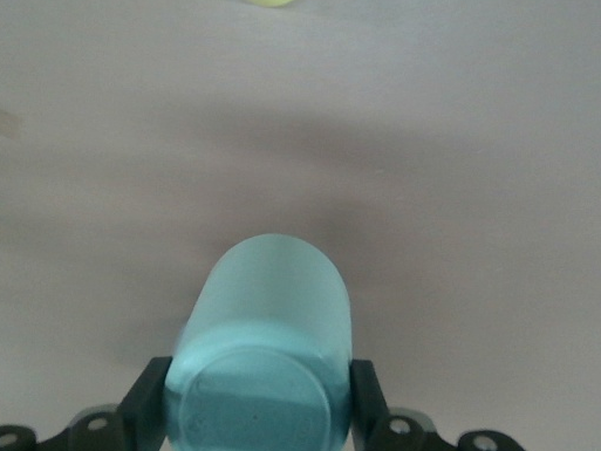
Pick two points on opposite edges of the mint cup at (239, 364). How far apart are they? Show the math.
Actual span ≈ 5.1 cm
Endpoints: (171, 364), (348, 364)
Span in pixels = 348 − 171 = 177 px
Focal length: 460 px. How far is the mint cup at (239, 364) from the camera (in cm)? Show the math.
Depth = focal length × actual span ÷ span in pixels = 460 × 5.1 ÷ 177 = 13.3 cm
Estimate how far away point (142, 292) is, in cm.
46.7
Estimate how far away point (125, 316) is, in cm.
47.9
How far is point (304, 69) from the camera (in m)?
0.385
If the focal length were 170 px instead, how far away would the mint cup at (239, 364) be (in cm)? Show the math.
Depth = focal length × actual span ÷ span in pixels = 170 × 5.1 ÷ 177 = 4.9 cm
